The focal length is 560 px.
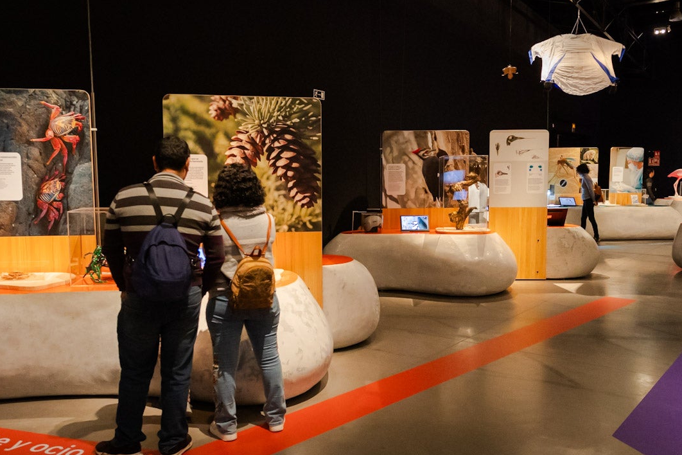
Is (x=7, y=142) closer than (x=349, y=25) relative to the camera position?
Yes

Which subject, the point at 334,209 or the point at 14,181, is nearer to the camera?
the point at 14,181

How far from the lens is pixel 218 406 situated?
297 centimetres

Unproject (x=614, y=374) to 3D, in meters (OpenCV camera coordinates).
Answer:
(1.97, 1.06, 3.95)

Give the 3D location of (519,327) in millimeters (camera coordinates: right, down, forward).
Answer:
(1704, 951, 5242)

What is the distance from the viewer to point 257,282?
9.19 ft

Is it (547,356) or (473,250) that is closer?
(547,356)

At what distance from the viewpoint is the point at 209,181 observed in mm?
3859

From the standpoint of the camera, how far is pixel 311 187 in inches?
160

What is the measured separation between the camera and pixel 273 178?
3999 millimetres

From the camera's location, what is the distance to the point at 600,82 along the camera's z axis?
7.10 meters

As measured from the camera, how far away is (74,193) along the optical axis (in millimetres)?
3928

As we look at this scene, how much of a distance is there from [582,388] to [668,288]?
4.23 metres

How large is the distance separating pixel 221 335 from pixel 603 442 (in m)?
2.10

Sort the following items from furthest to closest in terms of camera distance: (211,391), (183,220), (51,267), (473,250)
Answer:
(473,250) → (51,267) → (211,391) → (183,220)

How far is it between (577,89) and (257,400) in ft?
20.1

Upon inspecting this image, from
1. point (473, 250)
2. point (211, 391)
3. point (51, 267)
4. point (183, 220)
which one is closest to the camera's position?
point (183, 220)

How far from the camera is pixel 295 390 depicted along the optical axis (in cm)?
343

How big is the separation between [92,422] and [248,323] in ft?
3.58

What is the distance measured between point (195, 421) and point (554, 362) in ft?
8.79

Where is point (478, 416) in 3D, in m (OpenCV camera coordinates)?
(0.81, 1.11, 3.24)

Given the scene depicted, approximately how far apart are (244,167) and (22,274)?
6.25 ft

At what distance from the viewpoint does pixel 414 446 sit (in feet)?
9.41
